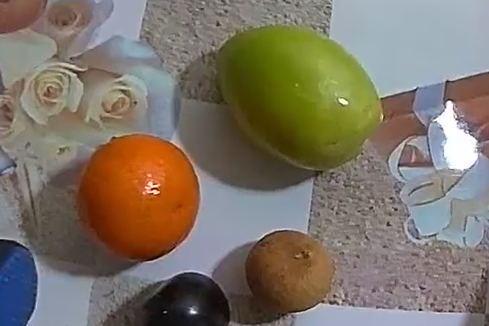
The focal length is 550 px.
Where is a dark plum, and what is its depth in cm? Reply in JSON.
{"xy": [186, 318], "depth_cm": 14.1}
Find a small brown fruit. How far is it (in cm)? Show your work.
Position in the image: (289, 270)
Edges: (246, 280), (333, 261)
Span in the image = √((333 − 246)² + (280 − 261)²) = 89 px
Physical span ≈ 2.6 cm
Depth = focal length × physical span / span in the image = 550 × 2.6 / 89 = 16.1 cm
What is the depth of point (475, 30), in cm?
20.1
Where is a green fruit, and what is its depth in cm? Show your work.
Position in the image: (298, 109)
Edges: (221, 46), (368, 139)
Span in the image = √((368 − 221)² + (139 − 46)²) = 174 px
Physical span ≈ 5.3 cm
Depth = focal length × physical span / span in the image = 550 × 5.3 / 174 = 16.8 cm
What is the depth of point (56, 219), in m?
0.17
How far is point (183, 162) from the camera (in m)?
0.15
